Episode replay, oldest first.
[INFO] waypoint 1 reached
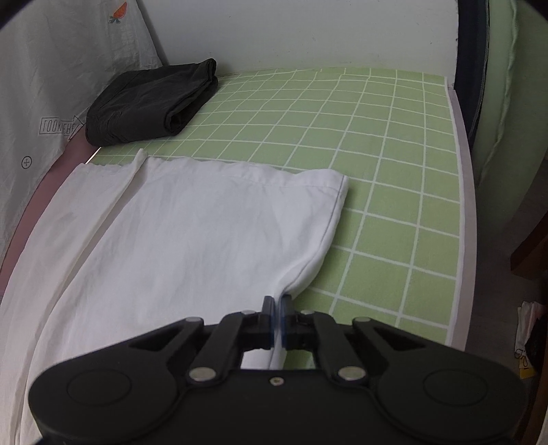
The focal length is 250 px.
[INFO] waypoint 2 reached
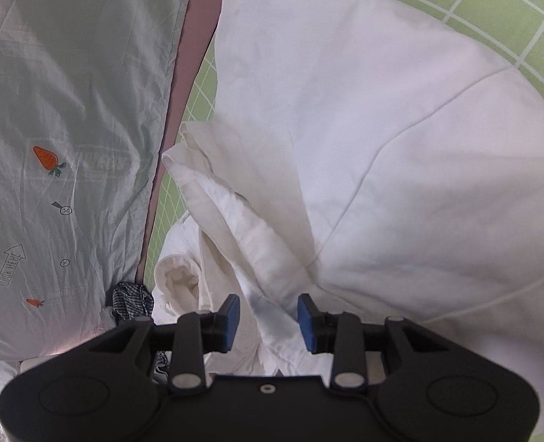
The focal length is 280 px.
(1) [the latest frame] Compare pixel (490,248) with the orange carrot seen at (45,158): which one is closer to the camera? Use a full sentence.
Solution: Of pixel (490,248) and the orange carrot seen at (45,158), the camera is closer to pixel (490,248).
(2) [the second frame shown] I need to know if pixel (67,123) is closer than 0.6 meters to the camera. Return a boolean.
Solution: True
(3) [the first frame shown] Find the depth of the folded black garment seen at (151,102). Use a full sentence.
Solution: Relative to the camera, the folded black garment seen at (151,102) sits at a depth of 0.365 meters.
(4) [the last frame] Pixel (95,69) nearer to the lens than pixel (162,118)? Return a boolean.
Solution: True
